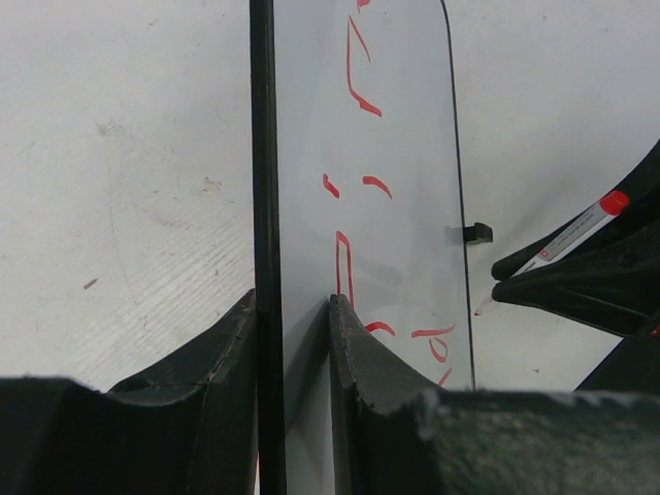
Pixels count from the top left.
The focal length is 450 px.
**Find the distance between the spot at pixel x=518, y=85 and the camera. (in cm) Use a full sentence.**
The camera is separated from the spot at pixel x=518, y=85 by 43.5 cm.

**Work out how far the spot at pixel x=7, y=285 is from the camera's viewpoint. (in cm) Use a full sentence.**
The z-distance from the camera to the spot at pixel x=7, y=285 is 33.3 cm.

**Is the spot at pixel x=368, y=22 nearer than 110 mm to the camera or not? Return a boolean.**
False

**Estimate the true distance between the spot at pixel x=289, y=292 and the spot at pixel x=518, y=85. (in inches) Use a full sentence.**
A straight line from the spot at pixel x=289, y=292 to the spot at pixel x=518, y=85 would be 15.7 in long.

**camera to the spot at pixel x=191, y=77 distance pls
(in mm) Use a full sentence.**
The depth of the spot at pixel x=191, y=77 is 376 mm.

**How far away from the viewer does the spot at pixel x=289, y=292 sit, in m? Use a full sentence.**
Along the camera's viewing axis, the spot at pixel x=289, y=292 is 0.127 m out.

